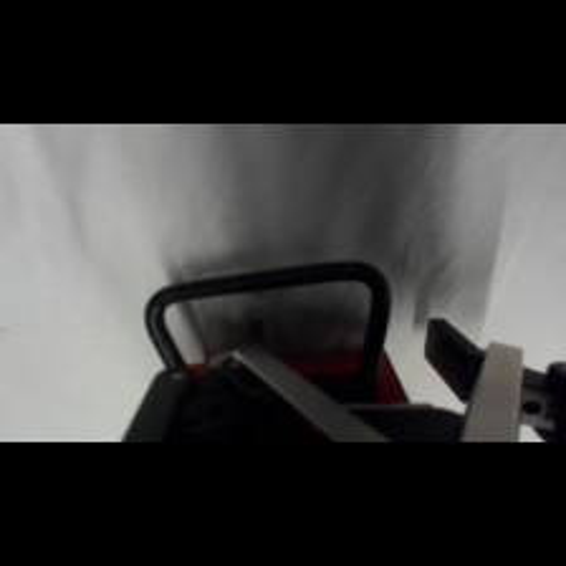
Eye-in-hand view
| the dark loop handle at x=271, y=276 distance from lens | 14.2 centimetres |
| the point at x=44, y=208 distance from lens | 14.4 centimetres |
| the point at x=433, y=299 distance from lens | 16.1 centimetres |
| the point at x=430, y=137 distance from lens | 13.1 centimetres |
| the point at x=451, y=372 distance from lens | 12.6 centimetres |
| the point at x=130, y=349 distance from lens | 17.6 centimetres |
